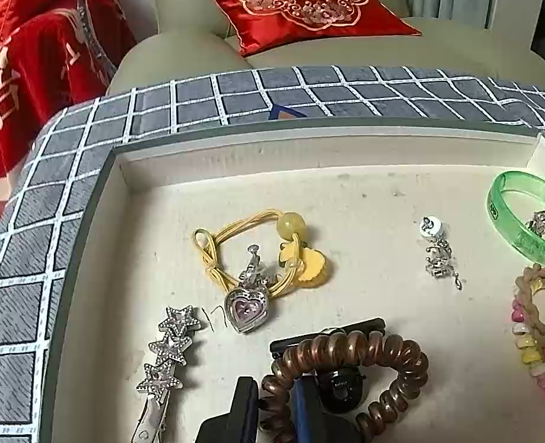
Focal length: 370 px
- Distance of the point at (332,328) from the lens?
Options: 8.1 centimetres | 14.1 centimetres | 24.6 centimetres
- 14.1 centimetres
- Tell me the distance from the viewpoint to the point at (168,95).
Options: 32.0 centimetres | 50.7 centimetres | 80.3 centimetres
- 32.0 centimetres
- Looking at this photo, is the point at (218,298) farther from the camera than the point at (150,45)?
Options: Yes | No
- No
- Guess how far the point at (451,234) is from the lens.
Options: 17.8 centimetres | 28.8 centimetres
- 17.8 centimetres
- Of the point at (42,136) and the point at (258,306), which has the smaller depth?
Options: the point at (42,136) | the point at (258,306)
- the point at (258,306)
